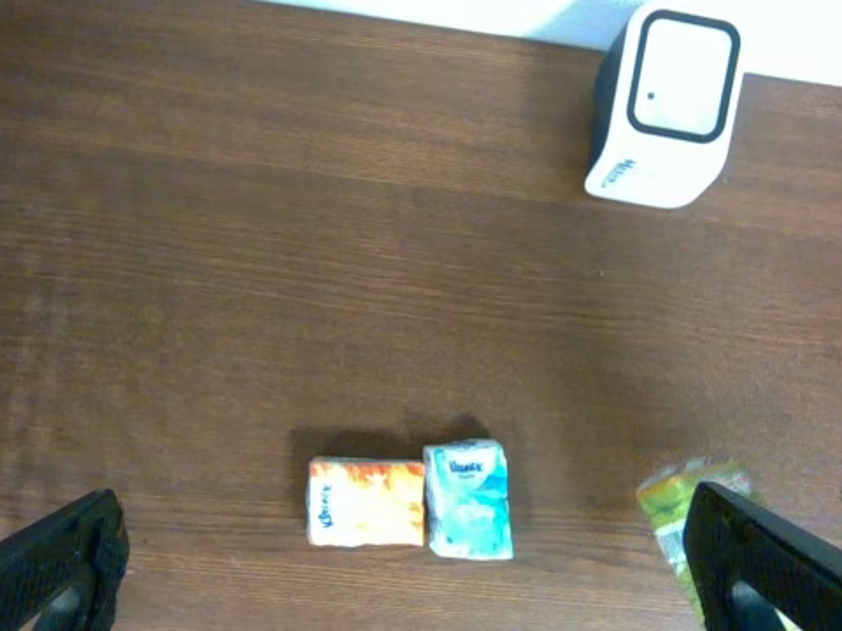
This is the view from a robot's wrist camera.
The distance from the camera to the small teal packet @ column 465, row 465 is 37.1 centimetres.
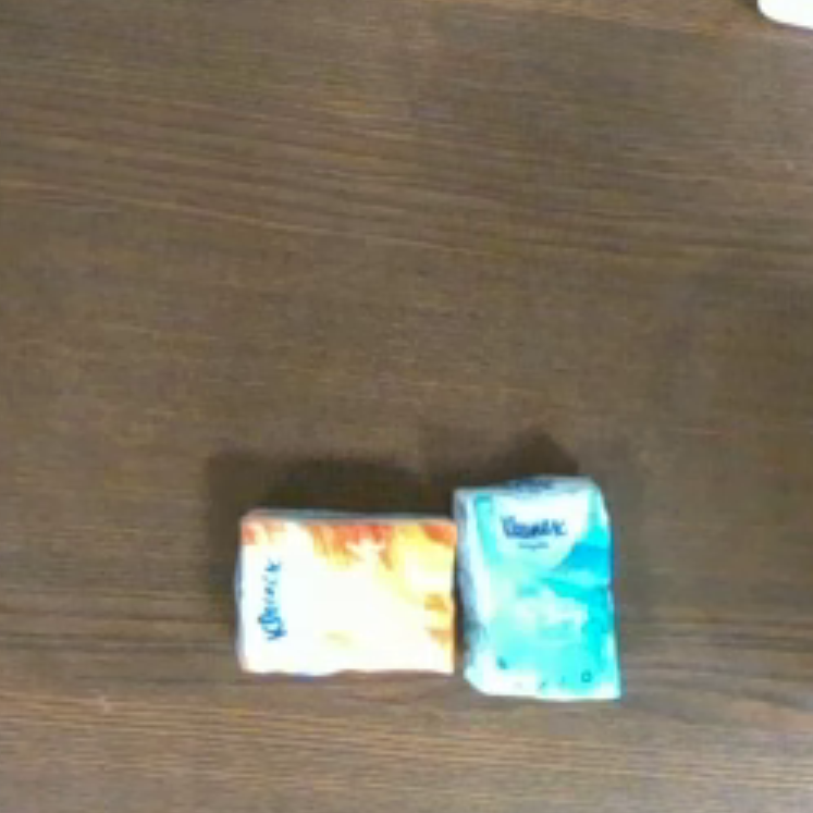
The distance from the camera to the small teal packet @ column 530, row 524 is 37.0 centimetres.
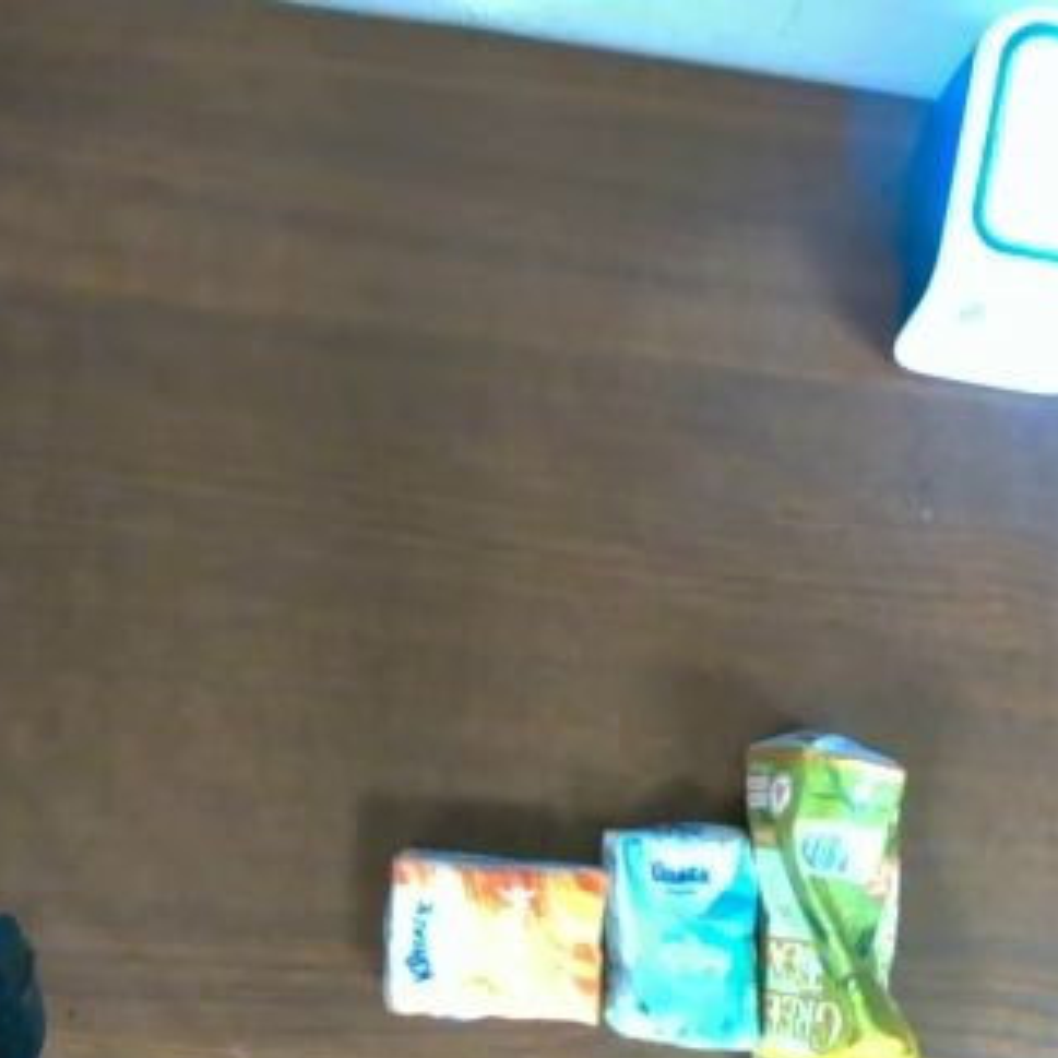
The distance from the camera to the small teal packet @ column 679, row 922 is 36.7 centimetres.
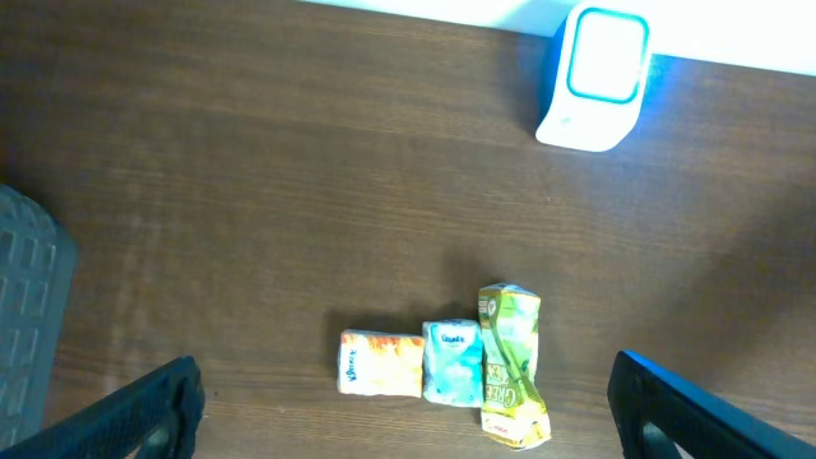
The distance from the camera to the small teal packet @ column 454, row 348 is 36.9 centimetres.
